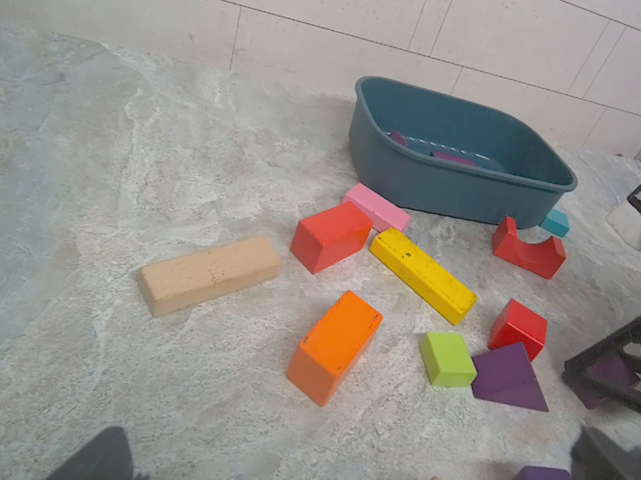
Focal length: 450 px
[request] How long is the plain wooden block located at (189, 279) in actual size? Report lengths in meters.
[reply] It measures roughly 0.091 meters.
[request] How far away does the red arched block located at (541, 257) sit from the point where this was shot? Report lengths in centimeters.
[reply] Depth: 47.3 centimeters.
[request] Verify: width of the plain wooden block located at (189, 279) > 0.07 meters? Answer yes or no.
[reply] no
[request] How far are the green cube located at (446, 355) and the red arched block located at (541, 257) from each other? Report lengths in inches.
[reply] They're about 8.1 inches apart.
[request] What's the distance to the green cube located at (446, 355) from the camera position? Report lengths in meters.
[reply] Maybe 0.319 meters.
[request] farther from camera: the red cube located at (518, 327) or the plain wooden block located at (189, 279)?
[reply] I'd go with the red cube.
